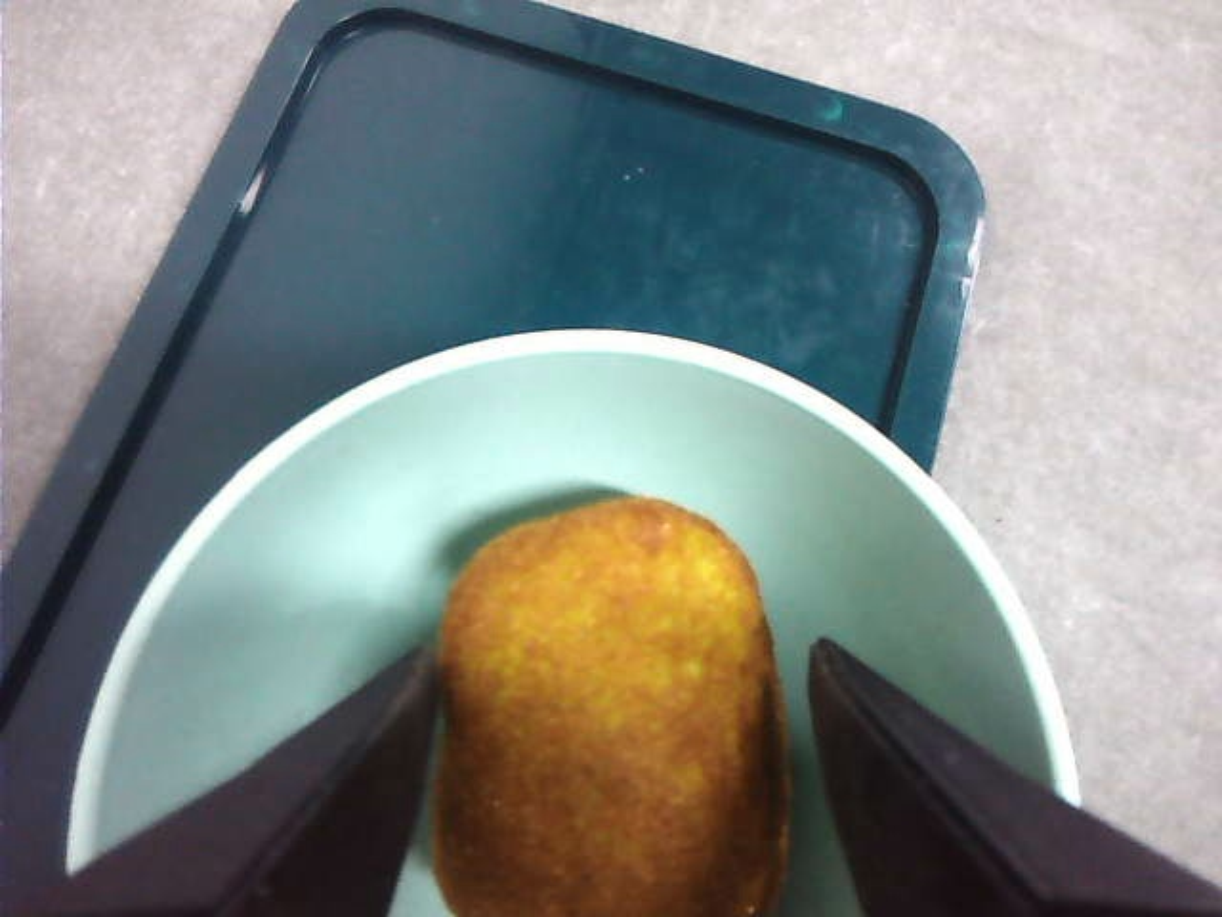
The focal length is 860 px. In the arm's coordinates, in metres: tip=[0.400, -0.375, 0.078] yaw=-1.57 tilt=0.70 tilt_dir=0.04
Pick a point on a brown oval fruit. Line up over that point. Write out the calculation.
Brown oval fruit: at (613, 728)
Where the gripper would land: (632, 668)
Offset right in the image ≈ -0.002 m
Offset up in the image ≈ -0.008 m
Image right, in the arm's axes = (cos(yaw), sin(yaw)) = (cos(-1.57), sin(-1.57)) = (0.001, -1.000)
Image up, in the arm's axes = (-sin(yaw), cos(yaw)) = (1.000, 0.001)
Move = offset right × image right + offset up × image up = -0.002 × (0.001, -1.000) + (-0.008) × (1.000, 0.001) = (-0.008, 0.002) m
Goal = tip + move = (0.400, -0.375) + (-0.008, 0.002) = (0.392, -0.373) m
Length of the move = √((-0.008)² + 0.002²) = 0.008 m
Lined up before the move (within 0.02 m)? 0.008 < 0.02, so yes
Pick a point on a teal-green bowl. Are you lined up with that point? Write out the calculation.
Teal-green bowl: at (306, 553)
Where the gripper would land: (632, 668)
Offset right in the image ≈ -0.047 m
Offset up in the image ≈ 0.017 m
Image right, in the arm's axes = (cos(yaw), sin(yaw)) = (cos(-1.57), sin(-1.57)) = (0.001, -1.000)
Image up, in the arm's axes = (-sin(yaw), cos(yaw)) = (1.000, 0.001)
Move = offset right × image right + offset up × image up = -0.047 × (0.001, -1.000) + 0.017 × (1.000, 0.001) = (0.017, 0.047) m
Goal = tip + move = (0.400, -0.375) + (0.017, 0.047) = (0.417, -0.328) m
Length of the move = √(0.017² + 0.047²) = 0.050 m
Lined up (within 0.02 m)? 0.050 ≥ 0.02, so no
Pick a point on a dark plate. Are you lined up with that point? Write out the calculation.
Dark plate: at (573, 211)
Where the gripper would land: (632, 668)
Offset right in the image ≈ -0.013 m
Offset up in the image ≈ 0.105 m
Image right, in the arm's axes = (cos(yaw), sin(yaw)) = (cos(-1.57), sin(-1.57)) = (0.001, -1.000)
Image up, in the arm's axes = (-sin(yaw), cos(yaw)) = (1.000, 0.001)
Move = offset right × image right + offset up × image up = -0.013 × (0.001, -1.000) + 0.105 × (1.000, 0.001) = (0.105, 0.013) m
Goal = tip + move = (0.400, -0.375) + (0.105, 0.013) = (0.505, -0.362) m
Length of the move = √(0.105² + 0.013²) = 0.106 m
Lined up (within 0.02 m)? 0.106 ≥ 0.02, so no
